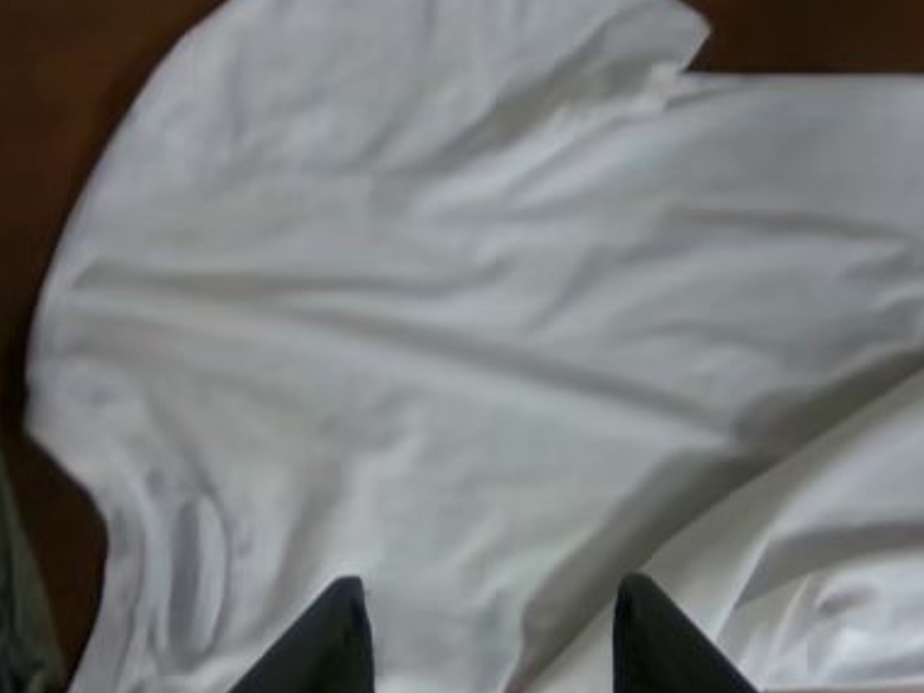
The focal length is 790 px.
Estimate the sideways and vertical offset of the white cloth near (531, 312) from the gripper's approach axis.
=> It's 0.015 m right and 0.078 m down in the gripper's frame.
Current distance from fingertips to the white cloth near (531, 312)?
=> I estimate 0.273 m.
